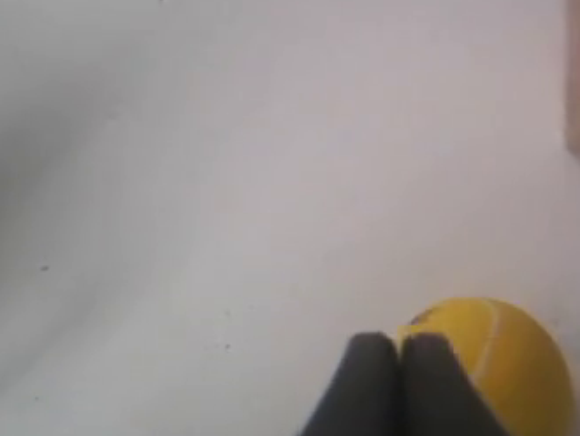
From the viewpoint of this photo, the ball @ <498, 373> is 259 millimetres away.
From the lens, point <392, 150> is about 346 millimetres away.
Taking depth into account, the ball @ <498, 373> and point <48, 275> are 193 millimetres apart.
